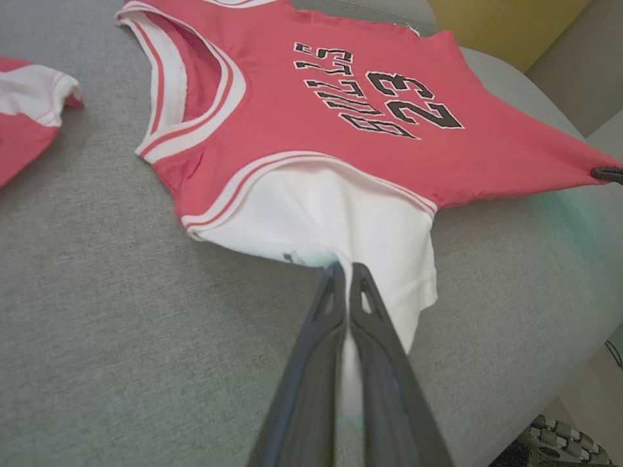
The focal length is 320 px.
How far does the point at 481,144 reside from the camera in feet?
0.988

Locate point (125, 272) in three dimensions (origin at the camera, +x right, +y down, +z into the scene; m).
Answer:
(-0.093, 0.020, 0.168)

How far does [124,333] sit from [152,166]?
98mm

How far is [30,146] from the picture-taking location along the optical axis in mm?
174

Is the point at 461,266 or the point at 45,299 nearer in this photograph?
the point at 45,299

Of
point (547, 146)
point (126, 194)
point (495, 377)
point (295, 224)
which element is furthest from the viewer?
point (547, 146)

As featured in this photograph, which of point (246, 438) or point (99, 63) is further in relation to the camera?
point (99, 63)

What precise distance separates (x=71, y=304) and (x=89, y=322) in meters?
0.012

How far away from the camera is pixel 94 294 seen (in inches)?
6.25

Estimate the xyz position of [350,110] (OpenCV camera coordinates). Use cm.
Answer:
(3.4, -10.7, 27.9)

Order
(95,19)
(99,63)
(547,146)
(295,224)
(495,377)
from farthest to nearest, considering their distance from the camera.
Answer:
(547,146) > (95,19) > (99,63) > (495,377) > (295,224)

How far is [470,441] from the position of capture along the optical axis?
18.2cm

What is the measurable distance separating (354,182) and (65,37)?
0.814ft

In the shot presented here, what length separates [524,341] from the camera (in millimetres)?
236

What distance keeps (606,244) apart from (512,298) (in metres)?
0.229

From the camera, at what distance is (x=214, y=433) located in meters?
0.146

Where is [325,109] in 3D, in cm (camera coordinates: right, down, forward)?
(1.2, -10.2, 26.6)

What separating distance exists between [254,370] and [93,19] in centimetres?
30.5

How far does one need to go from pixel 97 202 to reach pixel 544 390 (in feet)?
1.081

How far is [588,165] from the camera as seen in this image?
0.998 feet

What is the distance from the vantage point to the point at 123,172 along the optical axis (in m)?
0.196

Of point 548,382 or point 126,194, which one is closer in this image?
point 126,194

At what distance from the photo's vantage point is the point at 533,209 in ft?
1.056
